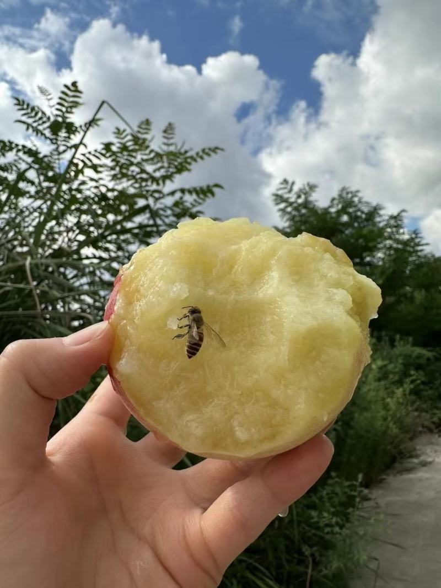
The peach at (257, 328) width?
0.071 m
